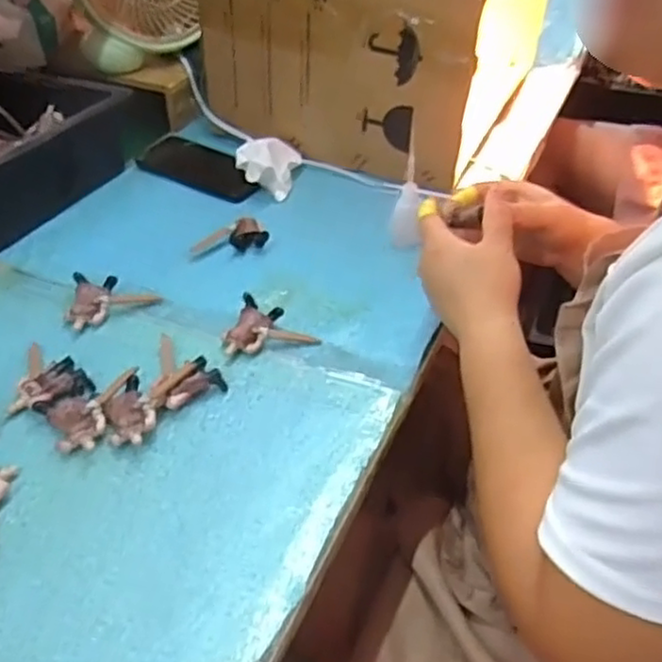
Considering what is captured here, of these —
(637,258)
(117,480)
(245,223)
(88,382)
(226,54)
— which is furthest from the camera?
(226,54)

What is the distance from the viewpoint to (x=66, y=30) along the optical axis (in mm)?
972

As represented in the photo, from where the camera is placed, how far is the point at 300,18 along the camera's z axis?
701 mm

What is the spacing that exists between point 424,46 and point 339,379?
0.34m

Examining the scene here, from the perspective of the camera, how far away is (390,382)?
0.56 m

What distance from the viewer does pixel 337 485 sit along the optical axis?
0.49 m

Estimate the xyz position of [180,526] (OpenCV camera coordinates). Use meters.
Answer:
(-0.099, 0.129, 0.464)

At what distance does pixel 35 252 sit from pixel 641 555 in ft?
1.94

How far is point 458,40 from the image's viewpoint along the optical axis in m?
0.65

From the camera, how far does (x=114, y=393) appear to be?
52.9cm

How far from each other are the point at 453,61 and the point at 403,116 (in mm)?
82

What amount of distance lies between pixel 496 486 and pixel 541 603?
0.07m

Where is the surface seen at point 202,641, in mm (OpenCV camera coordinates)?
(-74, 179, 408)

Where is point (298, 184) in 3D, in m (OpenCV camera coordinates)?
(-0.037, -0.167, 0.779)

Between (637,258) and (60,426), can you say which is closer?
(637,258)

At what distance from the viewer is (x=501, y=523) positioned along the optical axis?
0.44 meters

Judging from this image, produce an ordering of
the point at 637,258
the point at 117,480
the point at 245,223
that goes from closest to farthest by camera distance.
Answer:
the point at 637,258 < the point at 117,480 < the point at 245,223

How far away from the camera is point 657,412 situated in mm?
336

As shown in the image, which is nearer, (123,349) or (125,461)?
(125,461)

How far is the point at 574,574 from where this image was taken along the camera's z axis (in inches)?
15.01

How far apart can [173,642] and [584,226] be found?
17.05 inches

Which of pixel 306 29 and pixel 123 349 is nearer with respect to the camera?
pixel 123 349

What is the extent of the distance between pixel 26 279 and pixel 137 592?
346 mm
